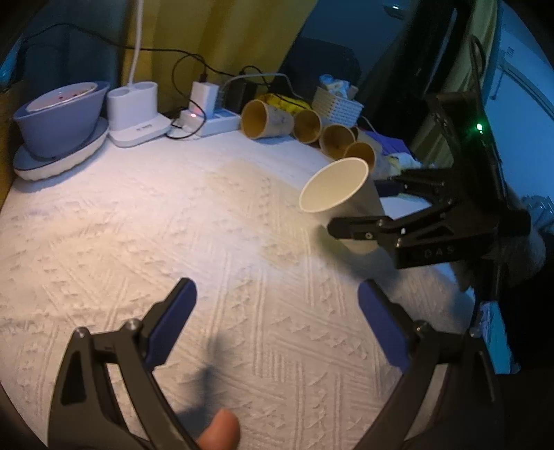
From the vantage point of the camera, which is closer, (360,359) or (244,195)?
(360,359)

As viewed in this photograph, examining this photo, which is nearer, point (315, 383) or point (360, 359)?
point (315, 383)

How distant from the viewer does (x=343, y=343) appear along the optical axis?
0.151 meters

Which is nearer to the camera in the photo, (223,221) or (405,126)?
(223,221)

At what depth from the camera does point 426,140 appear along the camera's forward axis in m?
0.867

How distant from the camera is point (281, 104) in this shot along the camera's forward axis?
40.0cm

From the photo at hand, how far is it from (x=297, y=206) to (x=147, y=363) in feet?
0.758

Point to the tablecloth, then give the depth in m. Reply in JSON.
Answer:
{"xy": [139, 225], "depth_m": 0.165}

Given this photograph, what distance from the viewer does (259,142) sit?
36.4cm

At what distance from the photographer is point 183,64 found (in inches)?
10.33

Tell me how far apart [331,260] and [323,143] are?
285 mm

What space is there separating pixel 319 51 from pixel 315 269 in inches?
24.79

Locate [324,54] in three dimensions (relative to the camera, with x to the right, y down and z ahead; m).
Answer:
(0.153, -0.530, 0.492)

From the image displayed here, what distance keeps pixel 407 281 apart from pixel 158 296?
272mm

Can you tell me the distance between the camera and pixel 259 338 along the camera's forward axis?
137mm

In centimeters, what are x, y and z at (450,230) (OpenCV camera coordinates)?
(11.4, 0.5, 10.3)

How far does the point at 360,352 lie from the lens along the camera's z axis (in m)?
0.148

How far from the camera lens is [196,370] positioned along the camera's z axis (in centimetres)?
10.5
